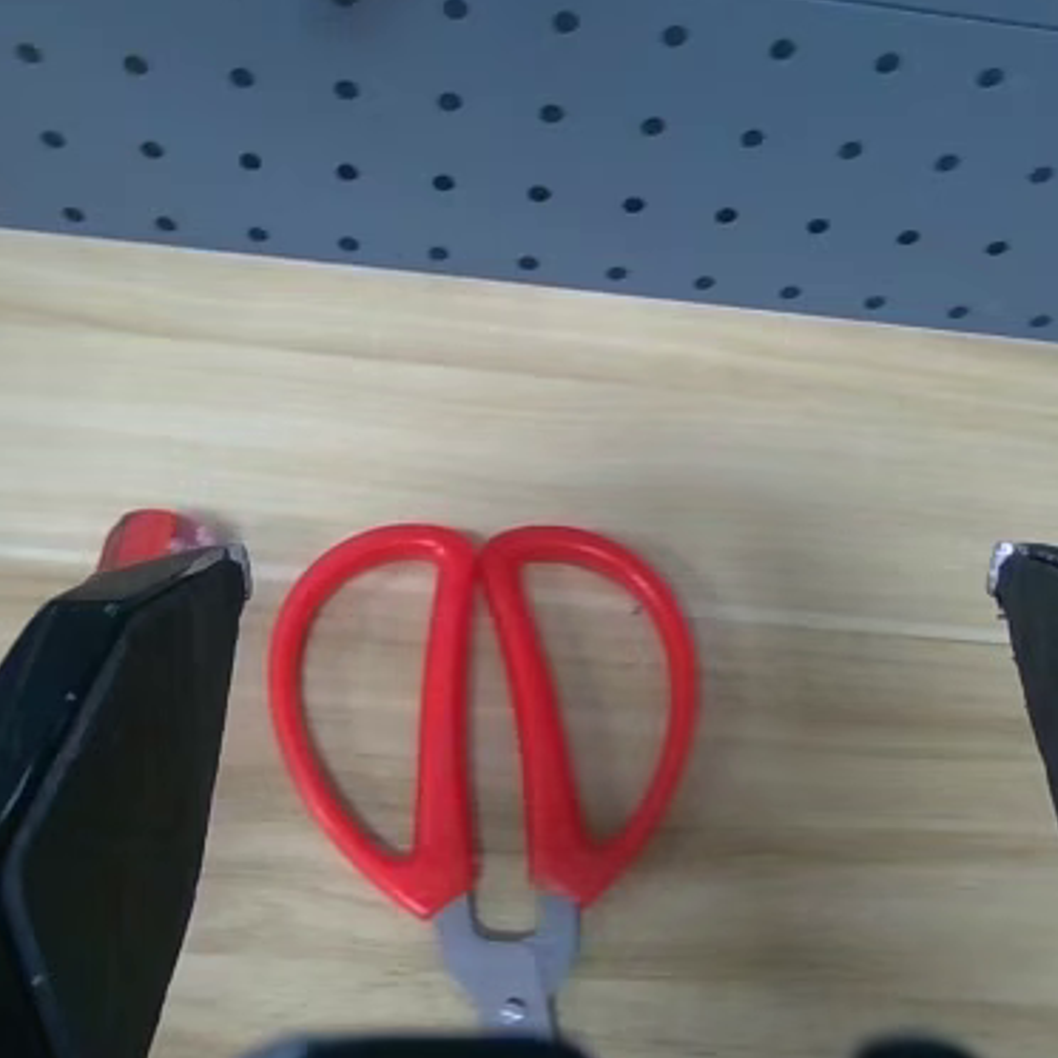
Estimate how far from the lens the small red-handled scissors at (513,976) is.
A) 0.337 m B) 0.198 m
B) 0.198 m
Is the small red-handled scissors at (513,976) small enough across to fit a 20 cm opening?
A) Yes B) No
A) Yes
